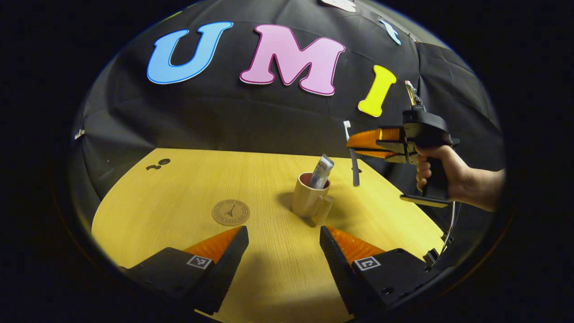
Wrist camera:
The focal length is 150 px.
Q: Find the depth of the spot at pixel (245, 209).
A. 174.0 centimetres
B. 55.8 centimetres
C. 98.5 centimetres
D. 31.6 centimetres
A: D. 31.6 centimetres
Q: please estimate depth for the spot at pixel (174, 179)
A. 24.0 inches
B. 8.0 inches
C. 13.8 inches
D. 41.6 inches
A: C. 13.8 inches
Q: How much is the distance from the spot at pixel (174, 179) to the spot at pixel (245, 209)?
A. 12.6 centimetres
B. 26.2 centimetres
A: B. 26.2 centimetres
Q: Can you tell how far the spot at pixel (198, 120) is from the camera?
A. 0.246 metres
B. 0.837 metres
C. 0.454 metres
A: C. 0.454 metres
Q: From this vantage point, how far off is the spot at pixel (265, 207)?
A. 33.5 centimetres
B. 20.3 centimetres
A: A. 33.5 centimetres
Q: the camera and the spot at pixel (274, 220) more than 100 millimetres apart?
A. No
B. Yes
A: B. Yes
